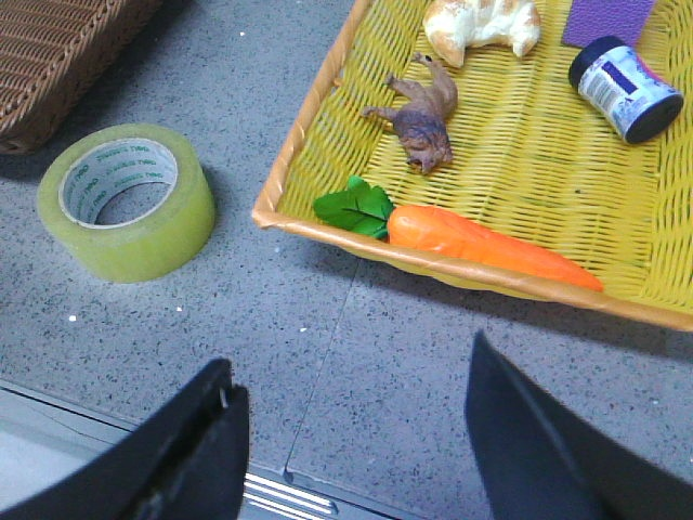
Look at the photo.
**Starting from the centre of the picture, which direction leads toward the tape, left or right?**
left

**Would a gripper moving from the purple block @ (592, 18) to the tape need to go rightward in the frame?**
no

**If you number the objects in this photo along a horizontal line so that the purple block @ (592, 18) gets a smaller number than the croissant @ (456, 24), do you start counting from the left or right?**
right

